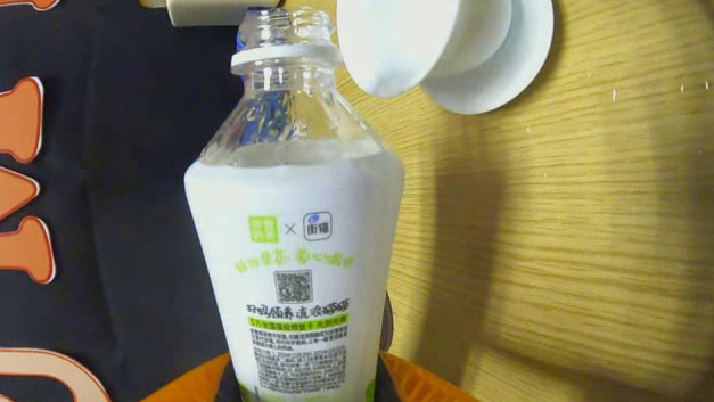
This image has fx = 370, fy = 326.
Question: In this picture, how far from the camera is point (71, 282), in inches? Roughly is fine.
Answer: 17 inches.

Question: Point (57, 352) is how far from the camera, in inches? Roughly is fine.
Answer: 16 inches.

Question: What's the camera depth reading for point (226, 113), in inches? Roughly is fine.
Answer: 22 inches.

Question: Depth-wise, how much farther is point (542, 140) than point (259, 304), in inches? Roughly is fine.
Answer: 2 inches.

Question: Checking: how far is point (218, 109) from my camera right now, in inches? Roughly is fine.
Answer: 22 inches.

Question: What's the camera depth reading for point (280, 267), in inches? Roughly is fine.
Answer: 3 inches.

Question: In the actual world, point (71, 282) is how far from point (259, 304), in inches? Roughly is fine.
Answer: 22 inches.

